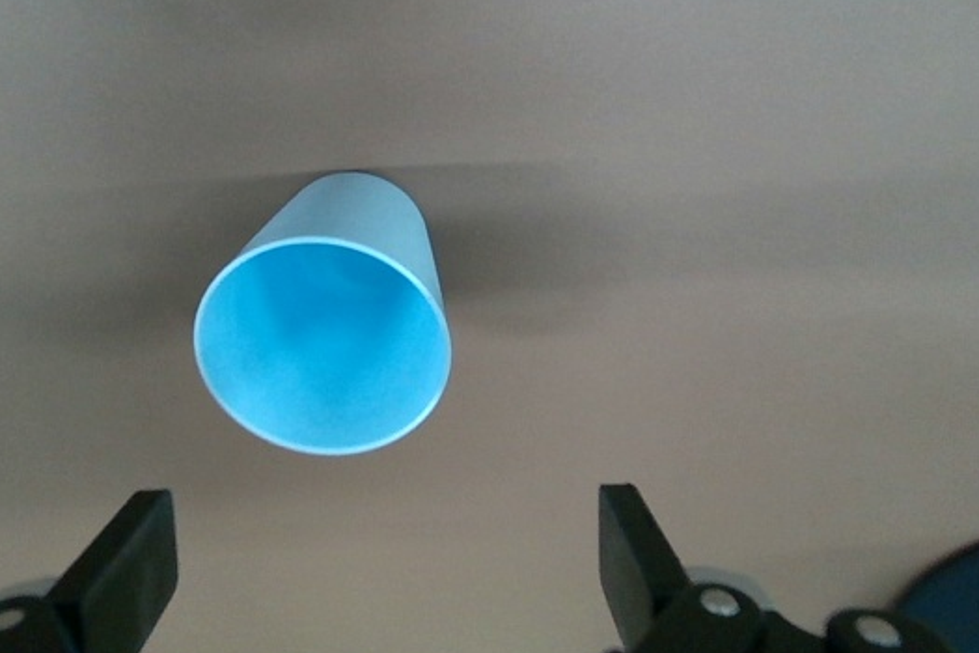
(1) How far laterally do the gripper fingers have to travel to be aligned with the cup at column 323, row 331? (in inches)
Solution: 1.3 inches to the left.
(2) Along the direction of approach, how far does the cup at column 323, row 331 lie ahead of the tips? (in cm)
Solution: 11.7 centimeters.
